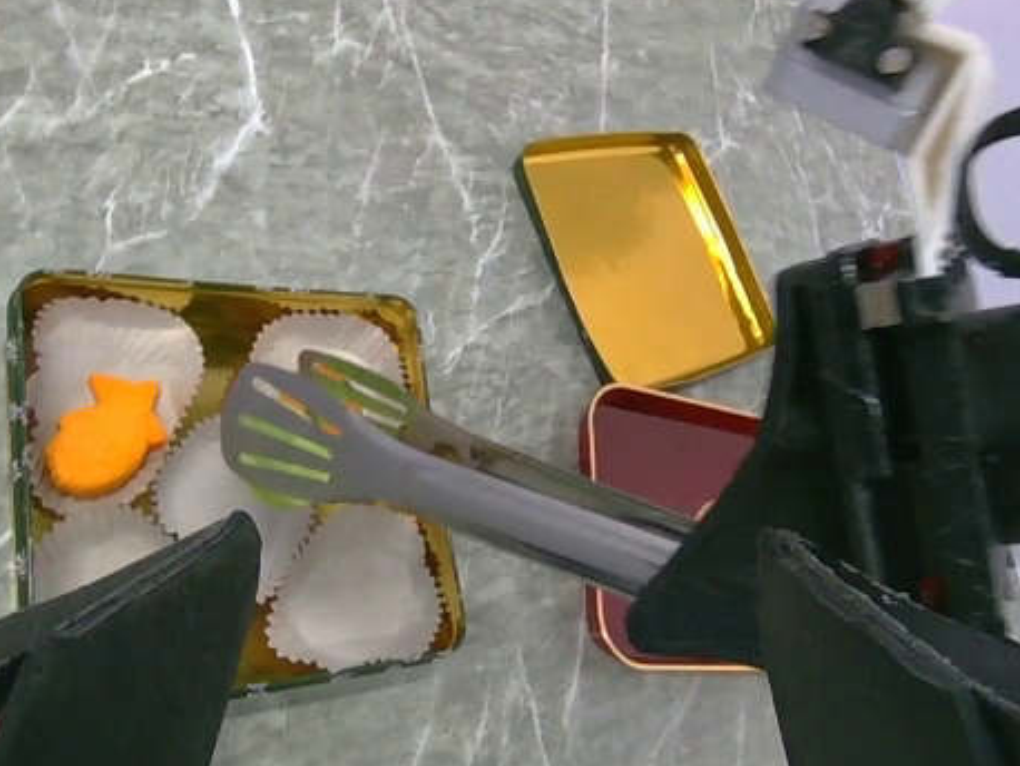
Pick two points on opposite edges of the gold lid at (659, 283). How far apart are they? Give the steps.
Real span ≈ 17.9 cm
Edge pixels: (599, 137), (698, 376)
Apparent span = √((698 − 599)² + (376 − 137)²) = 259 px
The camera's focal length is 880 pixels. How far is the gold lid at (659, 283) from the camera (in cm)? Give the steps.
Depth = focal length × real span ÷ apparent span = 880 × 17.9 ÷ 259 = 60.8 cm
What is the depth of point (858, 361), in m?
0.183
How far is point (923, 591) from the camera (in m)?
0.193
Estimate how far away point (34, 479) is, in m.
0.337
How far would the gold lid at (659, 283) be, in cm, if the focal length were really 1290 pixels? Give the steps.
Depth = focal length × real span ÷ apparent span = 1290 × 17.9 ÷ 259 = 89.2 cm
